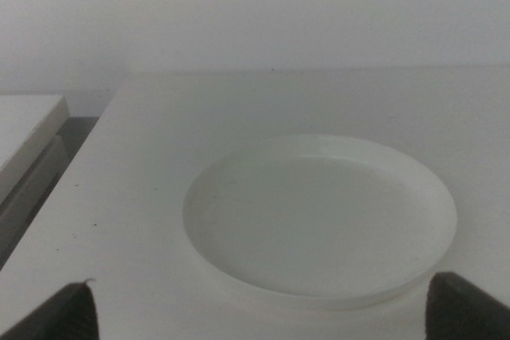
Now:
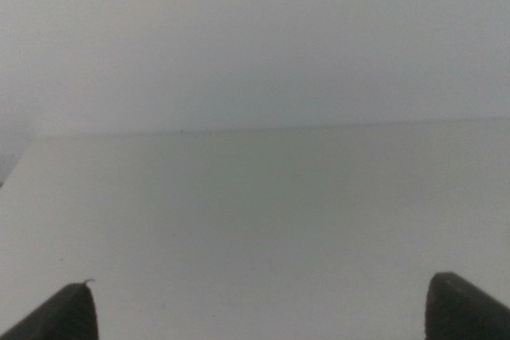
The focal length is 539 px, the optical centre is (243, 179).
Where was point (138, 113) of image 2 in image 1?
[231, 51]
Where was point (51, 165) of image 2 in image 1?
[145, 100]
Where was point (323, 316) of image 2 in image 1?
[423, 266]
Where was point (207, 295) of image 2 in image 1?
[299, 235]
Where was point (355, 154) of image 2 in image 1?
[463, 99]
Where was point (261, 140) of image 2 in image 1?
[359, 81]
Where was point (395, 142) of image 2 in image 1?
out of view
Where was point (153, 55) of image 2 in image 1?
out of view
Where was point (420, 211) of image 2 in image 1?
out of view
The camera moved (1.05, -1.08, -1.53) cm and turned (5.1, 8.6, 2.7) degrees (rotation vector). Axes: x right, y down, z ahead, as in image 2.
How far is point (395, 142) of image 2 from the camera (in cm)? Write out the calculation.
Match in image 1: out of view, so can't triangulate
Depth by eye: about 59.3 cm
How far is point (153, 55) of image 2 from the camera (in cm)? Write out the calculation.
Match in image 1: out of view, so can't triangulate
Depth by eye: about 58.6 cm
